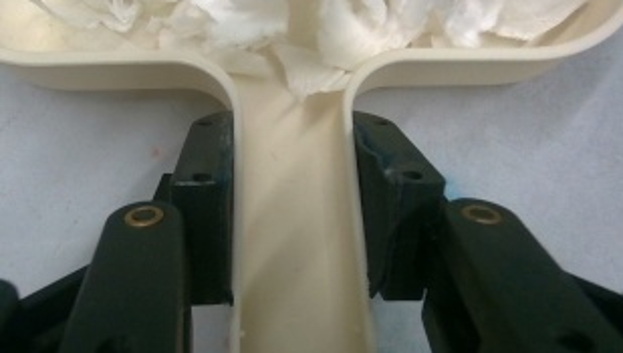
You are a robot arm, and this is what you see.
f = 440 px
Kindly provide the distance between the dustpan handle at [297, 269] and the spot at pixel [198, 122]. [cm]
3.8 centimeters.

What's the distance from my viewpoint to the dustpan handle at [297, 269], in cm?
9.4 centimeters.

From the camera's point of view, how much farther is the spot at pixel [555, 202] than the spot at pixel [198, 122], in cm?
3.1 centimeters.

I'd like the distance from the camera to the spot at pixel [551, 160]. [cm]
12.5 centimeters.

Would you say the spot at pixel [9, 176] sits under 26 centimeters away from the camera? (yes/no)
Yes.

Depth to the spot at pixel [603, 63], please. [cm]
13.3 centimeters.

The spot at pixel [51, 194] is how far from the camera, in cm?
11.0 centimeters.

